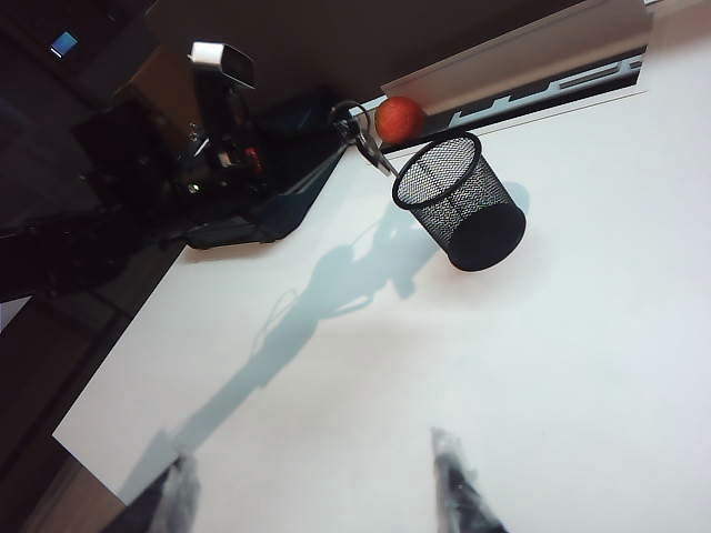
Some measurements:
How far forward along the gripper's pointing direction does the basket @ (457, 203) sit relative to the gripper's fingertips? 13.2in.
Is the keys @ (361, 131) less than 30in from where the fingers end? Write 1 for yes and 0 for no. 1
So if I just push forward from here, do I pass within 2in of the basket @ (457, 203)? Write 1 for yes and 0 for no. 0
